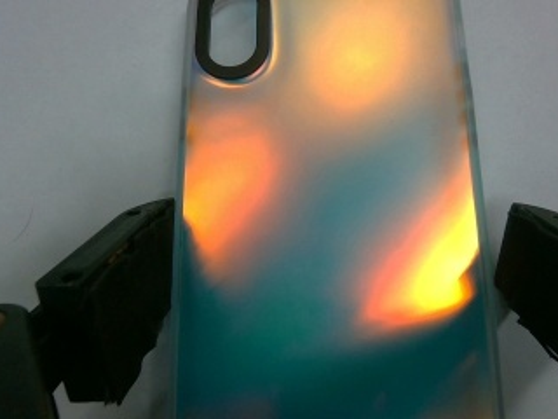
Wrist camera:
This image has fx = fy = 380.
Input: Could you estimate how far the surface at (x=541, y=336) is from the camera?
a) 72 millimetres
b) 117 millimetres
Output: a)
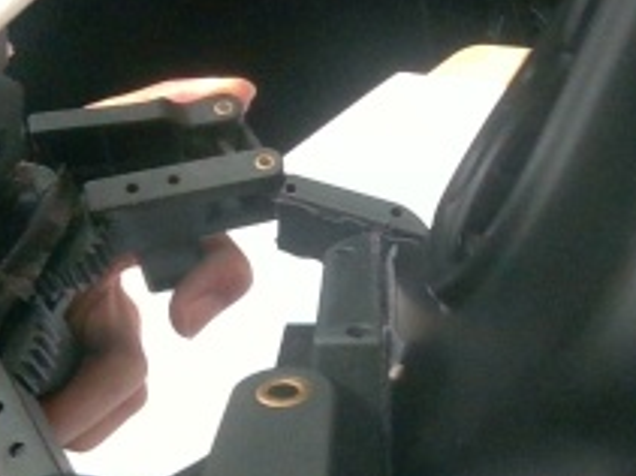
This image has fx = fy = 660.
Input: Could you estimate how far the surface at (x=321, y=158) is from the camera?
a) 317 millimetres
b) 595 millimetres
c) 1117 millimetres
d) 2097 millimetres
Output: b)
